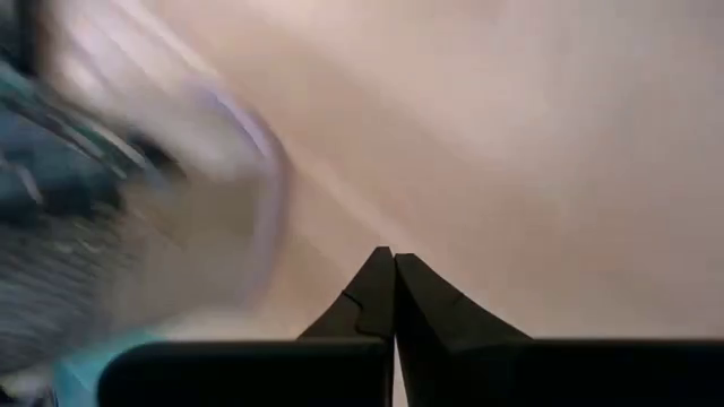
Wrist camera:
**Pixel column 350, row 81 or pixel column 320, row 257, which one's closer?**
Of pixel column 320, row 257 and pixel column 350, row 81, the shallower in depth is pixel column 350, row 81.

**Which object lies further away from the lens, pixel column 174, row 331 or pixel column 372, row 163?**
Between pixel column 174, row 331 and pixel column 372, row 163, the more distant from the lens is pixel column 174, row 331.

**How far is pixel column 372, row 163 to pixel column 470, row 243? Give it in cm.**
The distance separating pixel column 372, row 163 and pixel column 470, row 243 is roughly 5.6 cm.

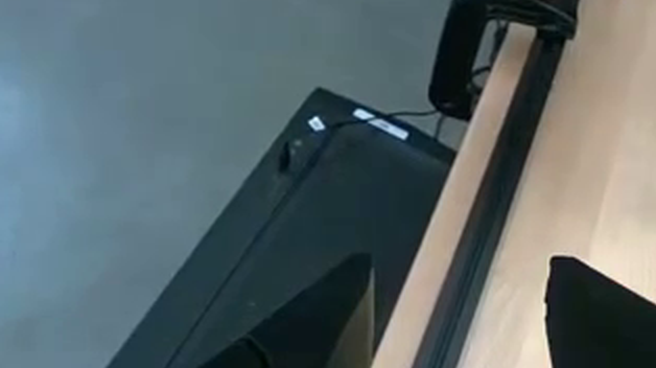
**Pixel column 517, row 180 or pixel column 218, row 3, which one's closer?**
Of pixel column 218, row 3 and pixel column 517, row 180, the shallower in depth is pixel column 517, row 180.

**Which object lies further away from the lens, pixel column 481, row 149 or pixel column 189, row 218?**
Between pixel column 481, row 149 and pixel column 189, row 218, the more distant from the lens is pixel column 189, row 218.

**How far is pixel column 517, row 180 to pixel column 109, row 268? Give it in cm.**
The distance separating pixel column 517, row 180 and pixel column 109, row 268 is roughly 102.3 cm.

